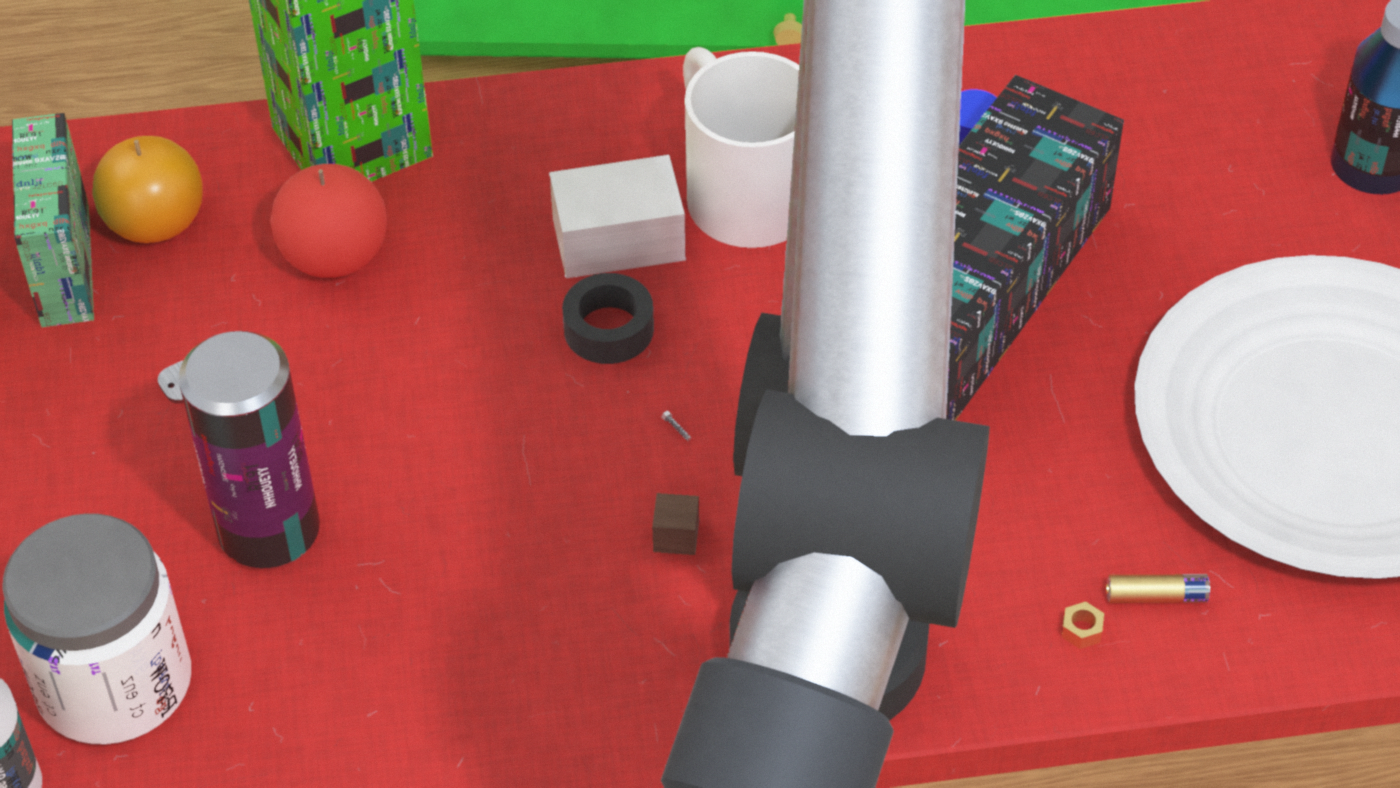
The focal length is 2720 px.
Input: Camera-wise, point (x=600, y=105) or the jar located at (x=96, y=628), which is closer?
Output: the jar located at (x=96, y=628)
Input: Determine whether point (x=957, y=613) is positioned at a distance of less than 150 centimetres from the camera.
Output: yes
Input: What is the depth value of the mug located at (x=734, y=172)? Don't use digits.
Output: one hundred forty-nine centimetres
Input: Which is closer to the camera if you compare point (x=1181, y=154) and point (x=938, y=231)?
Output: point (x=938, y=231)
